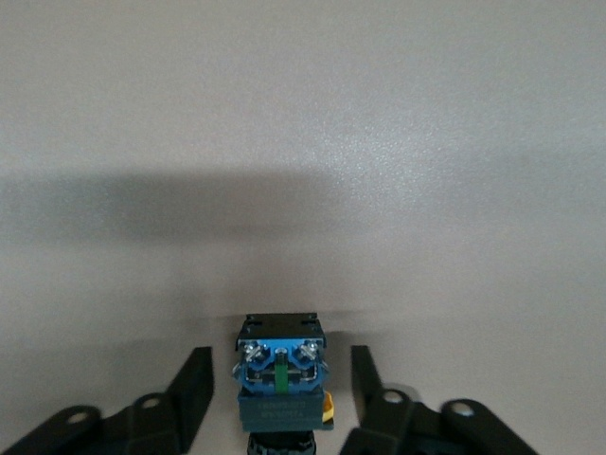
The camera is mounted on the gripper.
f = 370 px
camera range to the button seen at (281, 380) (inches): 5
